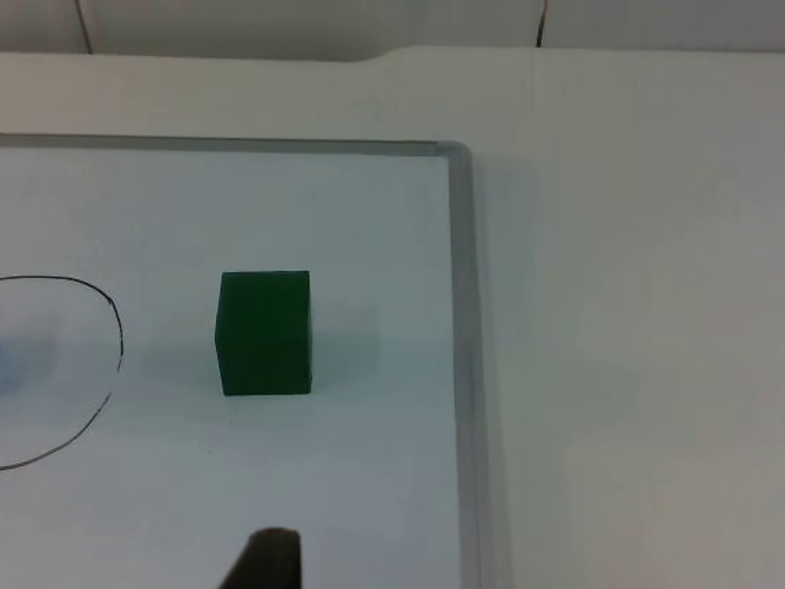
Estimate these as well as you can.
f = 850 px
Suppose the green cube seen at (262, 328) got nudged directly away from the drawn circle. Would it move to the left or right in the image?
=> right
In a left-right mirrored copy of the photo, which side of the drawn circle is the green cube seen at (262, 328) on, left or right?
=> left
